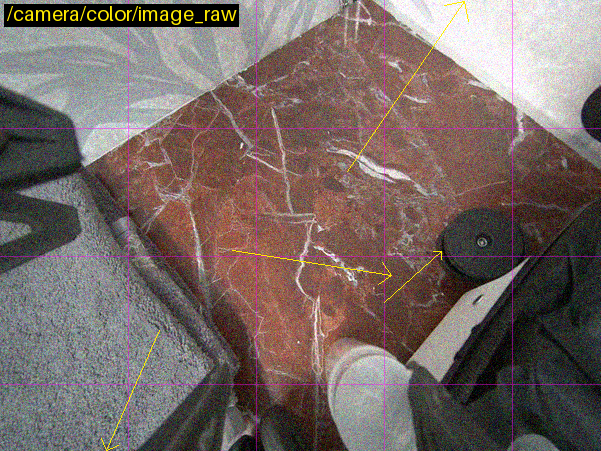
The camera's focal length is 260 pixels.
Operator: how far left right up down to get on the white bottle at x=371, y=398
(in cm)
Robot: 2.3 cm right and 1.1 cm down should do it.
